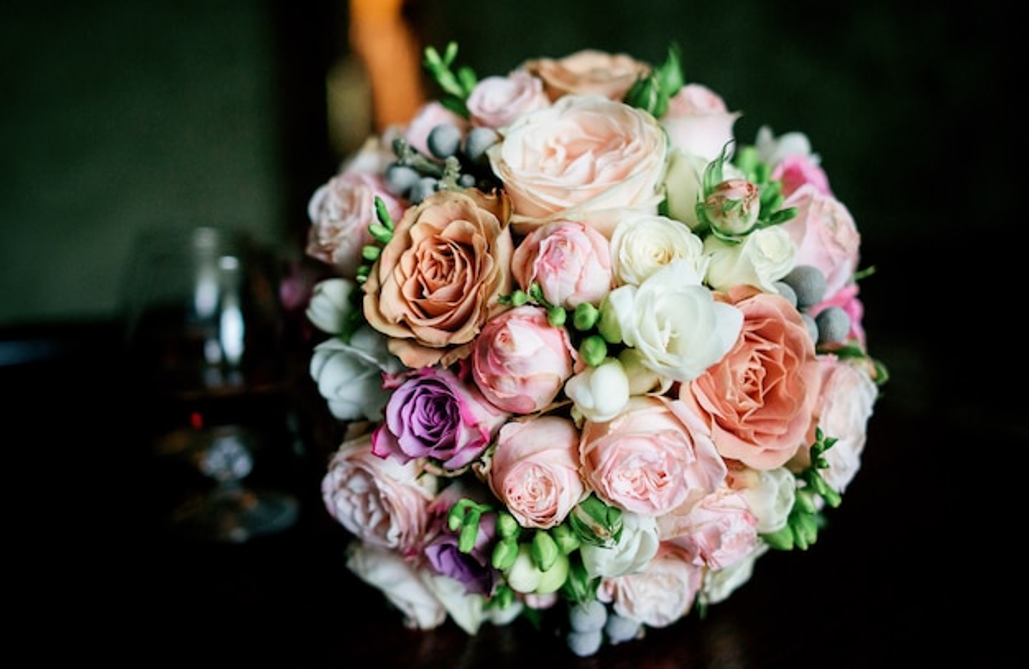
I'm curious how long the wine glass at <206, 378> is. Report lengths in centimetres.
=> roughly 16 cm
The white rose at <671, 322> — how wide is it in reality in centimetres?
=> roughly 5 cm
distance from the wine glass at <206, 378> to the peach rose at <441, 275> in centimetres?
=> roughly 21 cm
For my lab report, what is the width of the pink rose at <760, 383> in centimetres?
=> roughly 7 cm
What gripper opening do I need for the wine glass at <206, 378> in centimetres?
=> roughly 8 cm
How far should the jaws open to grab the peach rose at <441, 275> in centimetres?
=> roughly 5 cm
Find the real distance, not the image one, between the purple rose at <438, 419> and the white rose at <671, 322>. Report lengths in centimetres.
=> roughly 10 cm
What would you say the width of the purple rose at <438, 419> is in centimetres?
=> roughly 5 cm
